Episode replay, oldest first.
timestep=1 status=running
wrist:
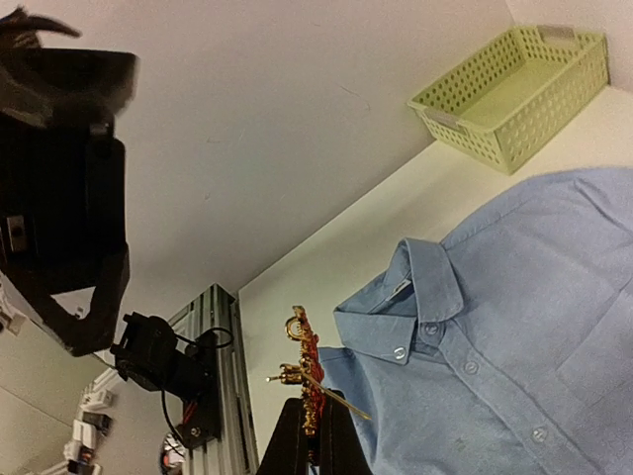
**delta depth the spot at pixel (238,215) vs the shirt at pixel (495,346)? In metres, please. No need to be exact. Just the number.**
0.28

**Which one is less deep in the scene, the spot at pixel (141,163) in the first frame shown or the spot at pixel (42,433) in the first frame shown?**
spot at pixel (141,163) in the first frame shown

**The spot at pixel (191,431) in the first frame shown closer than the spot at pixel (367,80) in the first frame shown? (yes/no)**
Yes.

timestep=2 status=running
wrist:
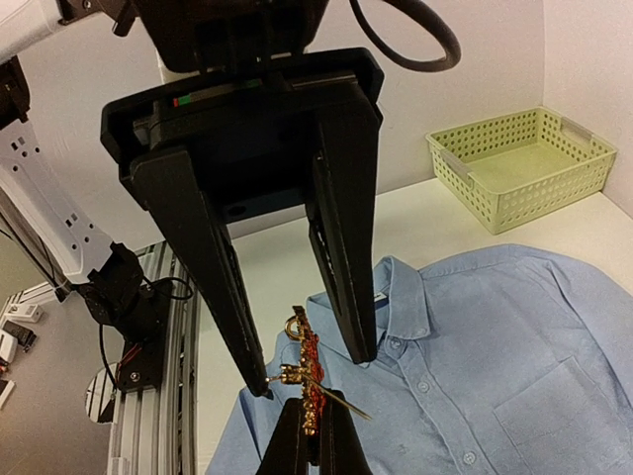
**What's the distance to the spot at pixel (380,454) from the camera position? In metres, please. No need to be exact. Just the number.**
0.26

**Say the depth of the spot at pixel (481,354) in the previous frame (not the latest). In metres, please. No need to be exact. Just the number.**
0.27

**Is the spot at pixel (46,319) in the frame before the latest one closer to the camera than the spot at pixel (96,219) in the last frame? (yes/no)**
Yes.

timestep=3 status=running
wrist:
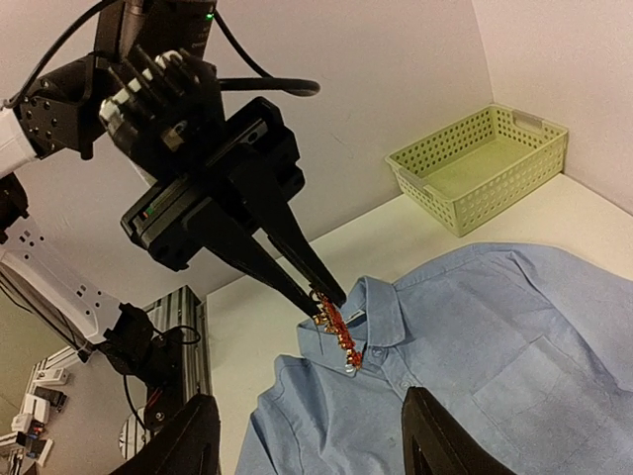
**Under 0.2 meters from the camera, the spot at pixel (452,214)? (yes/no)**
No.

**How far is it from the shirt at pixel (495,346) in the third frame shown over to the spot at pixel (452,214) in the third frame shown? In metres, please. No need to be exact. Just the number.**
0.21

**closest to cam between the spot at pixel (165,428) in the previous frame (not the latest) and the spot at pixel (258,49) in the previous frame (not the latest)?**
spot at pixel (258,49) in the previous frame (not the latest)

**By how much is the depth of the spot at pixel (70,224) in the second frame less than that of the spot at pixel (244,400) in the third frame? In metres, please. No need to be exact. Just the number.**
0.12

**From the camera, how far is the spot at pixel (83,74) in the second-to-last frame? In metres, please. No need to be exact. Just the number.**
0.38

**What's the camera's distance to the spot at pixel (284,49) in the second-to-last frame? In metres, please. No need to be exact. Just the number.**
0.07

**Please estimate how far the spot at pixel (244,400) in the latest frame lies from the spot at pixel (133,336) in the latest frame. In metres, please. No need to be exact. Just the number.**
0.18

